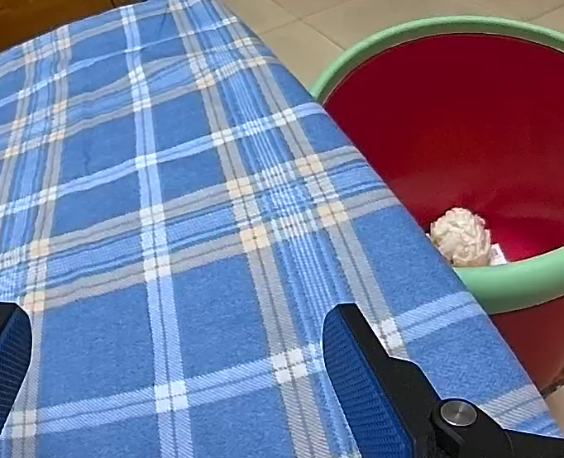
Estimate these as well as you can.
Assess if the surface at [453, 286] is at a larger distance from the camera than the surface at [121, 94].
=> no
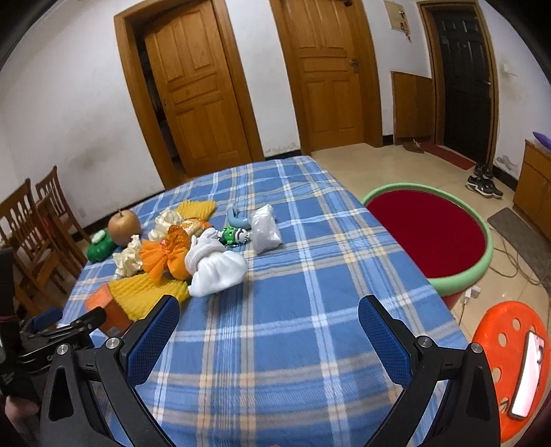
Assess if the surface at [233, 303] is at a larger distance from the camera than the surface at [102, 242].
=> no
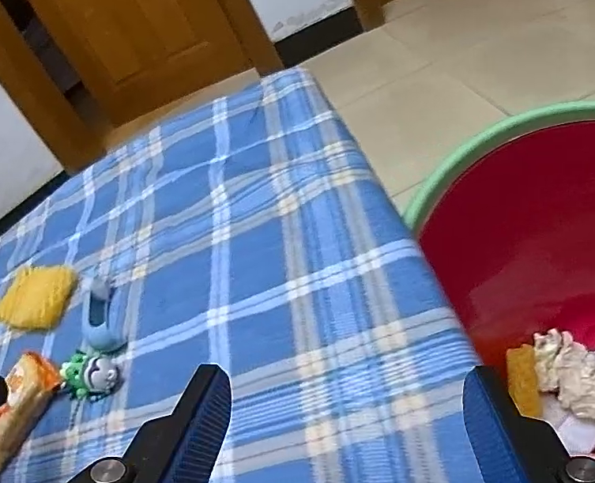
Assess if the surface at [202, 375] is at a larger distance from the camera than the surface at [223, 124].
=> no
